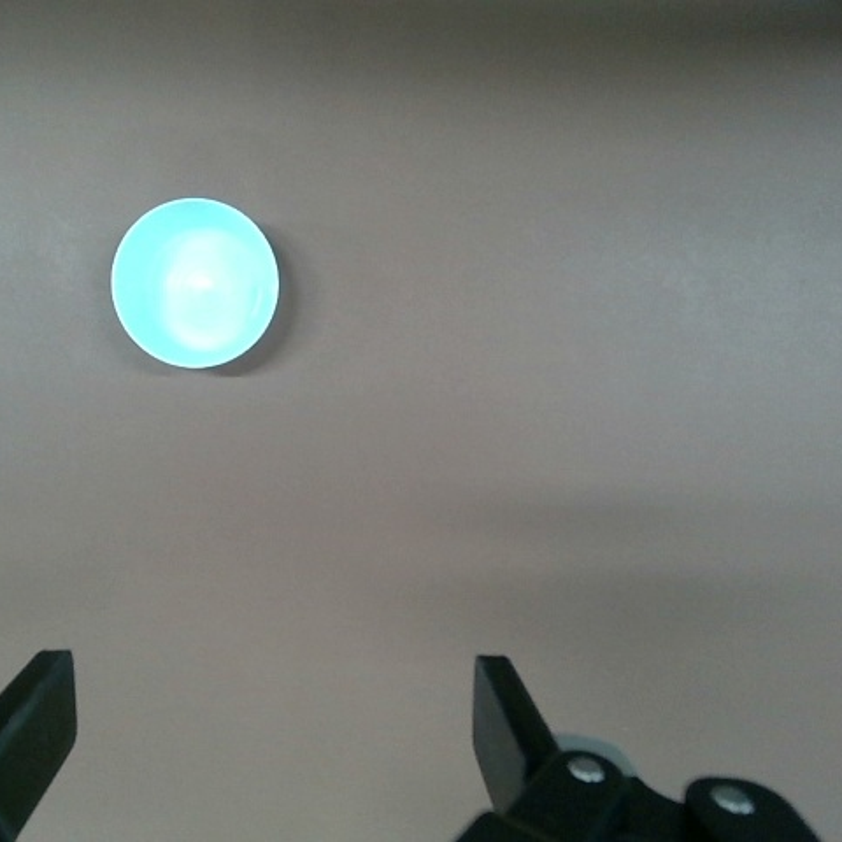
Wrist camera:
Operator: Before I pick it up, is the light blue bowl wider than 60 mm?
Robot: Yes
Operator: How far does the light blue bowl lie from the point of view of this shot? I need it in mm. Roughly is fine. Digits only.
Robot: 519
